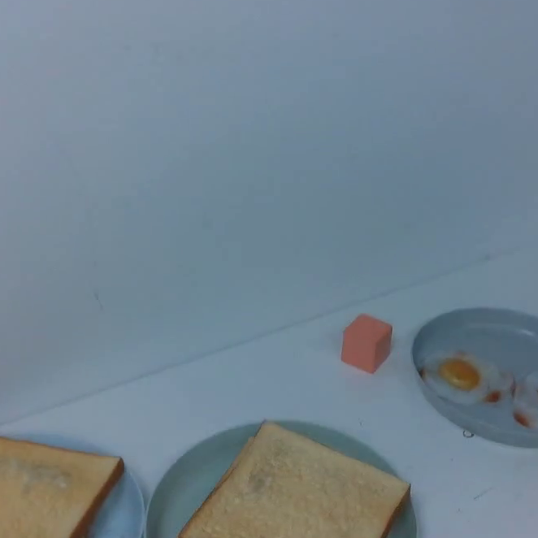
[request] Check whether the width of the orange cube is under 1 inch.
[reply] No.
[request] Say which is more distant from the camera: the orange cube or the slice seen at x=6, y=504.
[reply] The orange cube.
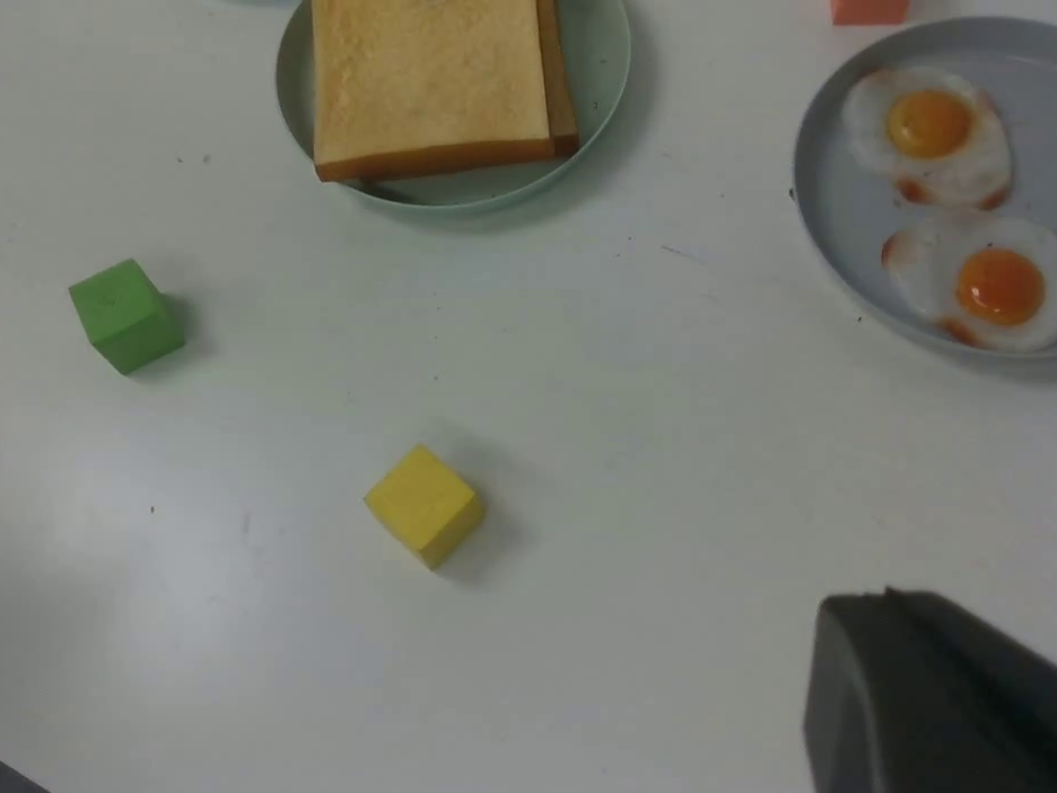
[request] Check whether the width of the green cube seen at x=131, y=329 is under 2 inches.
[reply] Yes.
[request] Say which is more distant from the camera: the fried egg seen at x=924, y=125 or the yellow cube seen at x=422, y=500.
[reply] The fried egg.
